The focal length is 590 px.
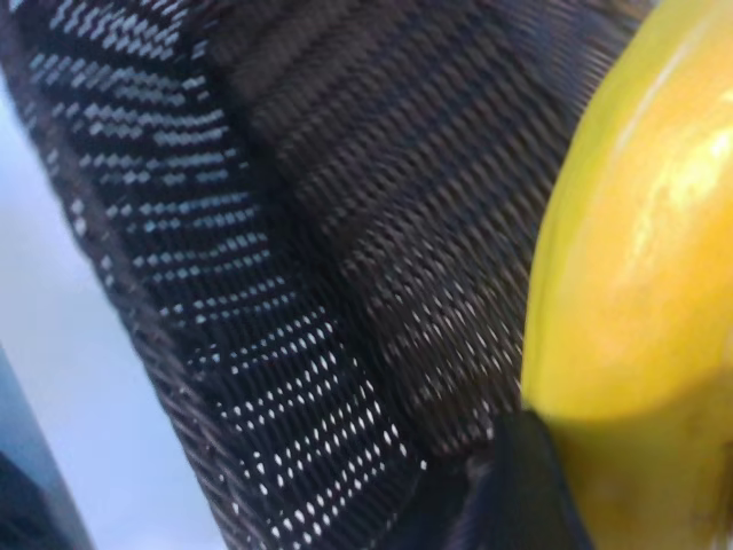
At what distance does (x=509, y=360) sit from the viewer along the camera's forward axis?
266mm
